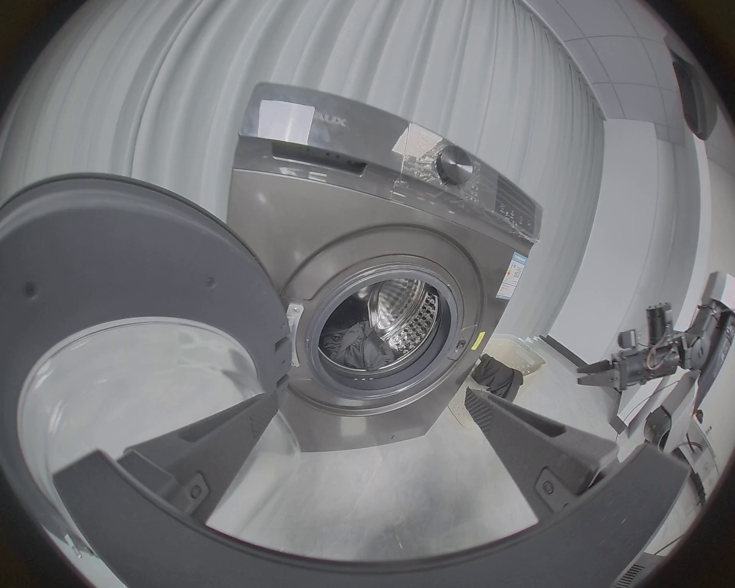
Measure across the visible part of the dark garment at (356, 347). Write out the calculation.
Real size ~ 12.0 cm
Edges: (351, 326), (362, 369)
Size in the image = sqrt((362 - 351)**2 + (369 - 326)**2) = 44 px
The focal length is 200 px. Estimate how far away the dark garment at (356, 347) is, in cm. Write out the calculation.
Depth = focal length * real size / size in the image = 200 * 12.0 / 44 = 54.5 cm
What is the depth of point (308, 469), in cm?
46.5
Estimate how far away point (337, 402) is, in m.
0.431
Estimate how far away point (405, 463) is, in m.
0.546
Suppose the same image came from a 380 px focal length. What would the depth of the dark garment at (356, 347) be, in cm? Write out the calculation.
Depth = focal length * real size / size in the image = 380 * 12.0 / 44 = 103.6 cm
